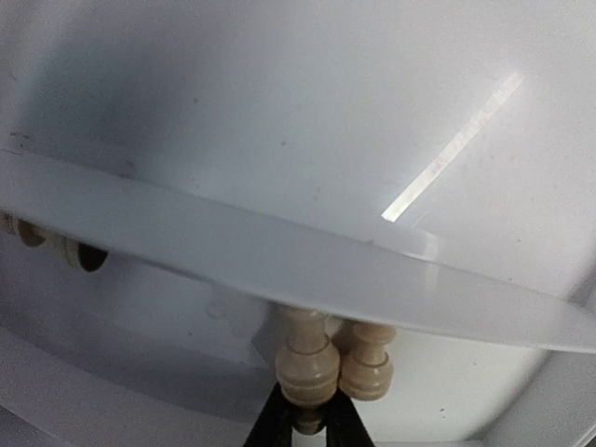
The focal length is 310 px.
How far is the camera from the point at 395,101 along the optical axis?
6.2cm

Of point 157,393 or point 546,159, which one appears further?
point 157,393

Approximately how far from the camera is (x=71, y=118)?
0.200ft

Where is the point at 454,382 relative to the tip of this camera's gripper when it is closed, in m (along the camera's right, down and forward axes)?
(0.051, 0.000, 0.001)

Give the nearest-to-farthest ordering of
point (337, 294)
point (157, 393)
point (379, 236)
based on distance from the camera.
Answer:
point (337, 294), point (379, 236), point (157, 393)

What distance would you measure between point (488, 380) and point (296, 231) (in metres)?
0.093

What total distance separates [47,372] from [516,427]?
192mm

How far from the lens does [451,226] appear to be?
2.87 inches

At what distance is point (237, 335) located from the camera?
0.083m

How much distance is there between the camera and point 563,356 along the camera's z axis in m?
0.087

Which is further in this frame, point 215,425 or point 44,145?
point 215,425

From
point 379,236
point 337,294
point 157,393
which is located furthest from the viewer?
point 157,393

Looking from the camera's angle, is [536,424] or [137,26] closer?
[137,26]

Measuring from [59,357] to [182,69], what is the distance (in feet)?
0.372

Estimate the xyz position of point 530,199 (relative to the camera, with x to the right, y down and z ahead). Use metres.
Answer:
(0.061, -0.009, 0.071)

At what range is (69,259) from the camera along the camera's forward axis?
6.0 centimetres

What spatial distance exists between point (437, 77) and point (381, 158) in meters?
0.023

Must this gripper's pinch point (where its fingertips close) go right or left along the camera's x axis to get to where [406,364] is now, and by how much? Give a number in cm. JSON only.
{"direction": "right", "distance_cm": 3.0}

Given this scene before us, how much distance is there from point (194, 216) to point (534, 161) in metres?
0.085

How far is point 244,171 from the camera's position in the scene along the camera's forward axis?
0.068m

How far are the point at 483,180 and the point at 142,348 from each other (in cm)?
10.9

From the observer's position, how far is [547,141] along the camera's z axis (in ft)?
0.213

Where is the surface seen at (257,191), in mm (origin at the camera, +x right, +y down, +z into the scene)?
(-11, -9, 69)

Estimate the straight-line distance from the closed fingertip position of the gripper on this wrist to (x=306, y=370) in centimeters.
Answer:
2.9

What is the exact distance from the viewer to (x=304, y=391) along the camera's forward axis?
0.240 ft

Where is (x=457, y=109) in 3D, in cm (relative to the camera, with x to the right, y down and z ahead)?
(3.5, -2.8, 6.3)

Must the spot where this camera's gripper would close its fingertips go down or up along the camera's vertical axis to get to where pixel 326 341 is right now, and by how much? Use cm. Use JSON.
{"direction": "up", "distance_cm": 2.6}
